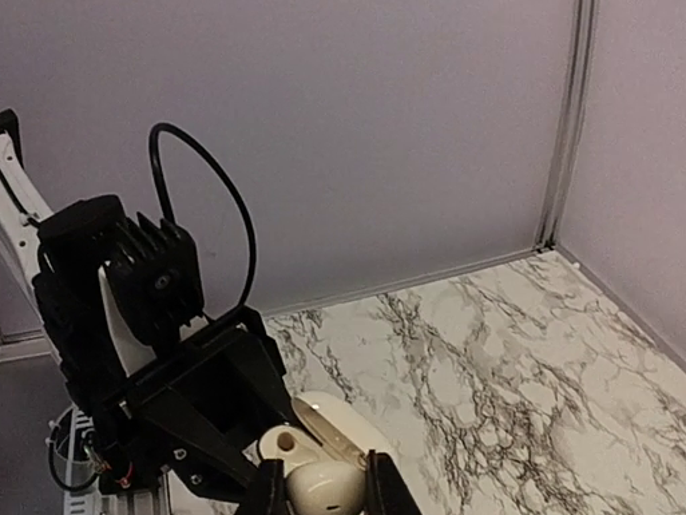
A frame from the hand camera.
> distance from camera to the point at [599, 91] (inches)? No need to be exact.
Approximately 26 inches.
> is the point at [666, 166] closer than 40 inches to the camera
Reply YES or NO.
YES
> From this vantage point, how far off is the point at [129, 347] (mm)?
207 millimeters from the camera.
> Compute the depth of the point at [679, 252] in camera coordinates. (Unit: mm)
It's about 569 millimeters away.
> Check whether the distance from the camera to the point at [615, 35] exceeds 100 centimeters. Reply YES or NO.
NO
